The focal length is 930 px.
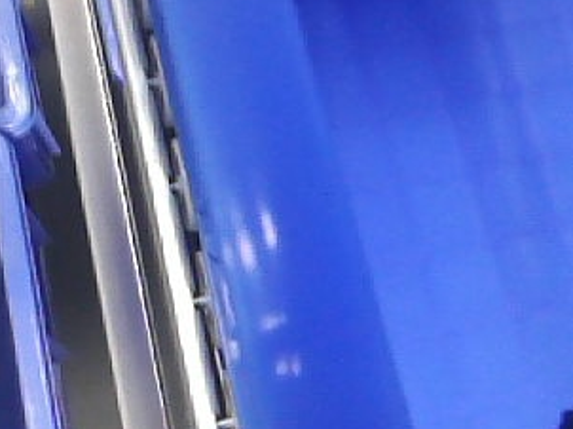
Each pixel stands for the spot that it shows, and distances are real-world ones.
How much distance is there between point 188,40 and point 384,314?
158mm

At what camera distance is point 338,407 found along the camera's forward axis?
0.363 feet

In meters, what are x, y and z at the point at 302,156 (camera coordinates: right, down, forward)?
(0.002, -0.007, 0.118)

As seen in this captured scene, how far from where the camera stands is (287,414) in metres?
0.110

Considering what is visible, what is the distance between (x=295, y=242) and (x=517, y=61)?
0.194 metres

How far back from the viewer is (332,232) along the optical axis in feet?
0.380

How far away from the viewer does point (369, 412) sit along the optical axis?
0.111m

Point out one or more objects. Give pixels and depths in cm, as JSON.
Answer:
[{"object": "large rectangular bright-blue plastic bin", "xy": [570, 74], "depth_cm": 28.8}]

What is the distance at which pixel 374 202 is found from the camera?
0.901ft

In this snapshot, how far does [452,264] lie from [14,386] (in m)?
0.127

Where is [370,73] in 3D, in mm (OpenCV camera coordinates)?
(26, -43, 287)

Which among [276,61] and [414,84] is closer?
[276,61]

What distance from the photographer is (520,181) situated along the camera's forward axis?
0.278m

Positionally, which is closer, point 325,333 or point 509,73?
point 325,333

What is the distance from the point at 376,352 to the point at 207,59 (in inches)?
1.70

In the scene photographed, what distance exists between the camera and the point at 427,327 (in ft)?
0.873

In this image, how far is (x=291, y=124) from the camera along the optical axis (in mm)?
119
